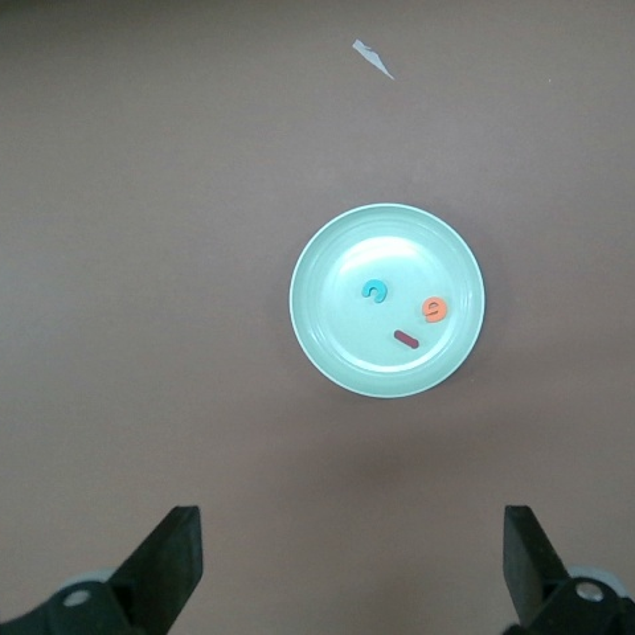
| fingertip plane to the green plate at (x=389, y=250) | 380 mm |
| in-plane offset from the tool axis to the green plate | 13 mm right and 105 mm up |
